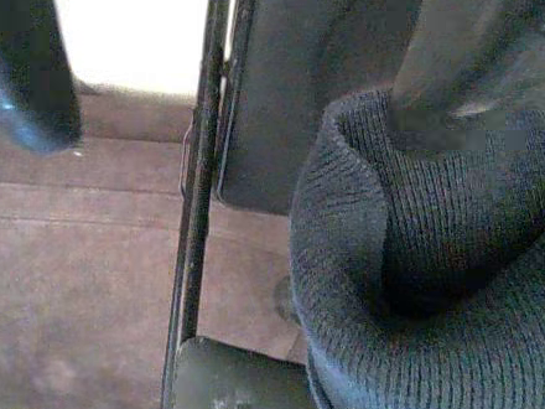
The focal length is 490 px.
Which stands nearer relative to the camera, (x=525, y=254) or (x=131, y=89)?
(x=525, y=254)

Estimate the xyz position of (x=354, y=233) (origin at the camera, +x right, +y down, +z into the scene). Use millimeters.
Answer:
(18, 6, 111)

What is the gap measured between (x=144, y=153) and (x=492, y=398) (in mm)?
576

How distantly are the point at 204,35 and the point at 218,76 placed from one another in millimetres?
35

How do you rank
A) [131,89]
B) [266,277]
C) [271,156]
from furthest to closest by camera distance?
[131,89] → [266,277] → [271,156]

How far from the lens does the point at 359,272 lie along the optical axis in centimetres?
11.1

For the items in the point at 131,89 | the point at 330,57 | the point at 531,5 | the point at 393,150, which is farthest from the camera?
the point at 131,89

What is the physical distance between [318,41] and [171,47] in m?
0.481

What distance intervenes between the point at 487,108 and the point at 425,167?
33 millimetres

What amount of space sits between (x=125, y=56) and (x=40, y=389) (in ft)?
1.689

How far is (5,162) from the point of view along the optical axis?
56.4 cm

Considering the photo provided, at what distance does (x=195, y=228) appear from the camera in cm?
34.7

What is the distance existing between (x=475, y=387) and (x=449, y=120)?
45 mm

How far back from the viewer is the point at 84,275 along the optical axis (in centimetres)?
56.2

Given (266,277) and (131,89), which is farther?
(131,89)

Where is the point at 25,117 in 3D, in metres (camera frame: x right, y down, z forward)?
(-0.041, -0.015, 0.079)

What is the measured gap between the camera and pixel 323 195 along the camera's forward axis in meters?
0.113

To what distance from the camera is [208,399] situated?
33.7 centimetres

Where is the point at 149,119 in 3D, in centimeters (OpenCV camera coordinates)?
(-17.6, -12.2, 69.5)

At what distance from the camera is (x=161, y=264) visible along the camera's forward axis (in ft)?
1.855

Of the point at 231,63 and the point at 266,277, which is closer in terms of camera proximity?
the point at 231,63

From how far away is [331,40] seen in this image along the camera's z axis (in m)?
0.353

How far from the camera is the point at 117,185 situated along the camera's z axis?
1.868 feet
